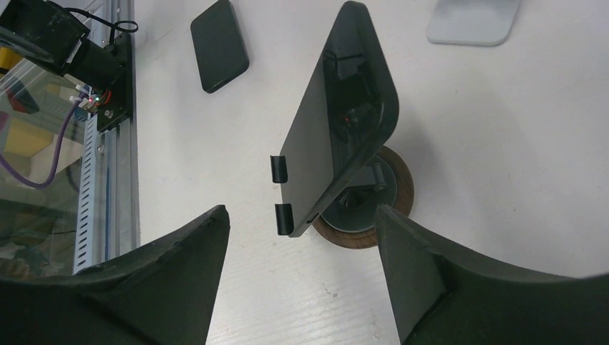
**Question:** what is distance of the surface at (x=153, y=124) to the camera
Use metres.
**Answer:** approximately 0.433 m

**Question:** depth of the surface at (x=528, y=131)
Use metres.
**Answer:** approximately 0.226 m

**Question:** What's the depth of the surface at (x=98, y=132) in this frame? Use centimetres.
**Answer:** approximately 49.1 cm

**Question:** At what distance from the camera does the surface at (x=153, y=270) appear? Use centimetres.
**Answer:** approximately 7.6 cm

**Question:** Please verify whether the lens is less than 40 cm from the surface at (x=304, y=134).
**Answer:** yes

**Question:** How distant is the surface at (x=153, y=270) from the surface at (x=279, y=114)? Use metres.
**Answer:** approximately 0.276 m

